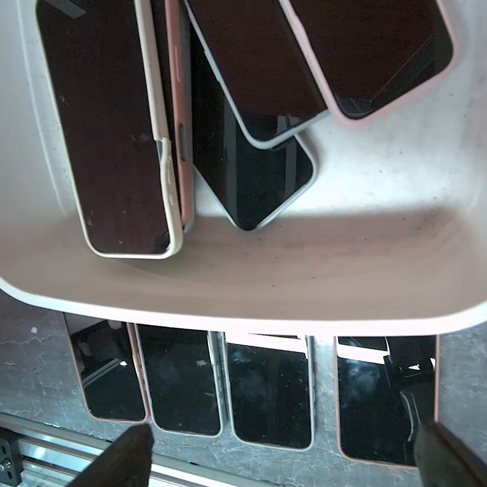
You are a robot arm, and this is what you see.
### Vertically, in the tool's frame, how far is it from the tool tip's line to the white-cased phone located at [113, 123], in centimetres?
up by 7.9 centimetres

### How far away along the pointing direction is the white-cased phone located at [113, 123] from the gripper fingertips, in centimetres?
14.5 centimetres

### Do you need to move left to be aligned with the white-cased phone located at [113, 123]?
yep

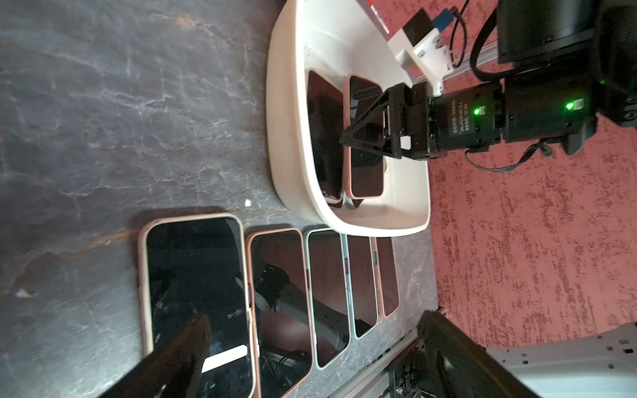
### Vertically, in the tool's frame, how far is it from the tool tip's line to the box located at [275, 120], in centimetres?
up by 5.1 centimetres

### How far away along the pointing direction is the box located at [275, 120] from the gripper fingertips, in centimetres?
16.7 centimetres

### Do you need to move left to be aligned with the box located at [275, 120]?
yep

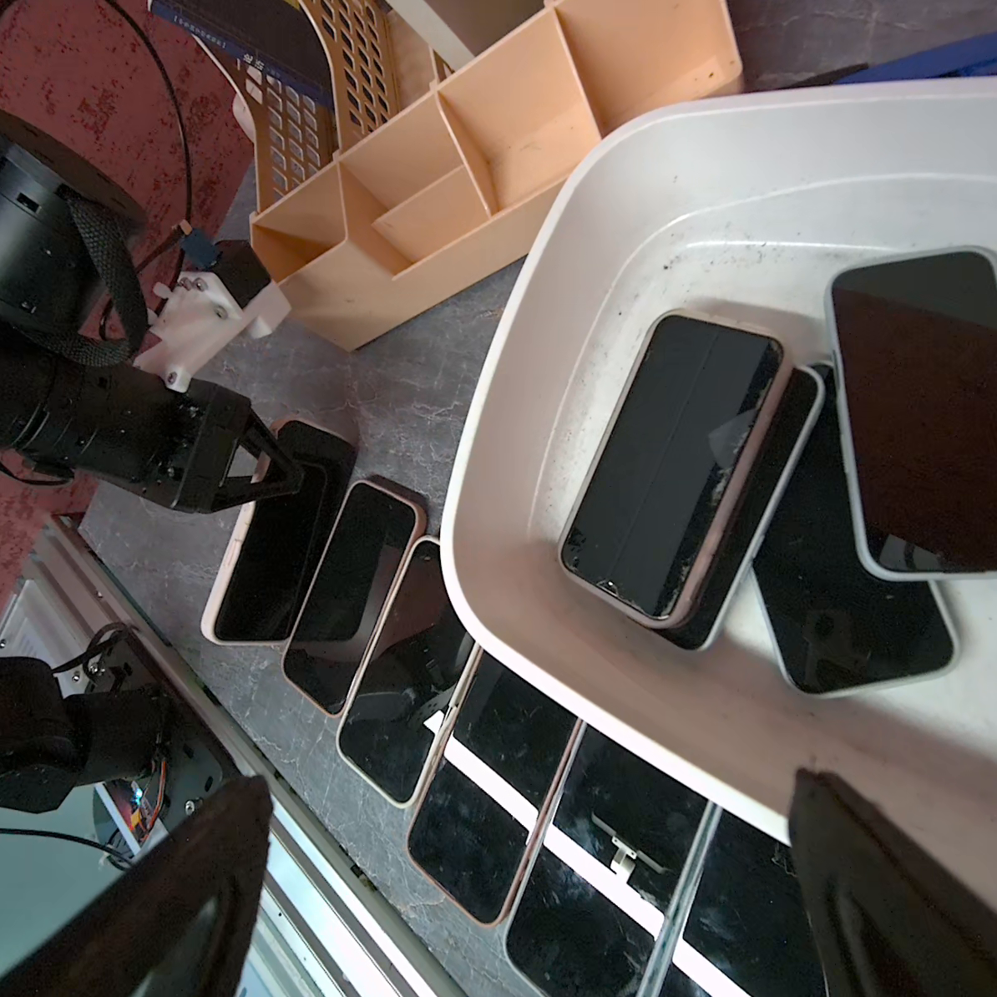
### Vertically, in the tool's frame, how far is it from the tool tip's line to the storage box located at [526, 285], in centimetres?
up by 4.6 centimetres

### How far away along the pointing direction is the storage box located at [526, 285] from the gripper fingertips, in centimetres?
26.0 centimetres

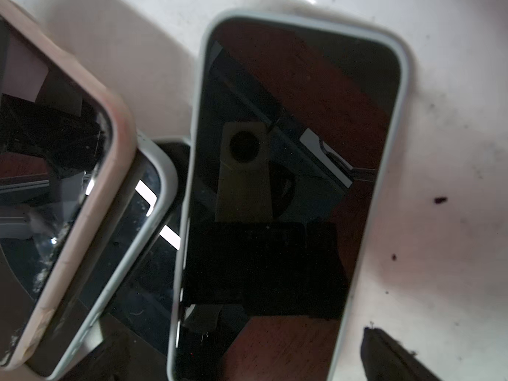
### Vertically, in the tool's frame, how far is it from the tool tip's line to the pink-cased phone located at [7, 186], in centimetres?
up by 4.8 centimetres

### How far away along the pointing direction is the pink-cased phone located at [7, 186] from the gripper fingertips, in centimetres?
3.3 centimetres

